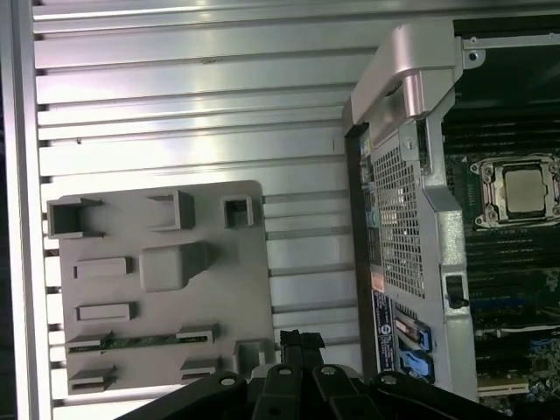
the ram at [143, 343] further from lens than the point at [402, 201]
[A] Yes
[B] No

[A]

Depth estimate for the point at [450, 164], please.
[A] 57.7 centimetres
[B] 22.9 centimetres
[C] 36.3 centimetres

[C]

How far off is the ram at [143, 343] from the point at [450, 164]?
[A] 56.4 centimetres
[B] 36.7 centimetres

[B]

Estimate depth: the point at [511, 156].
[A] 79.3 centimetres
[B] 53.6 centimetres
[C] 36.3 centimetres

[C]

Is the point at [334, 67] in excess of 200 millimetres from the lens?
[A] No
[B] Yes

[B]

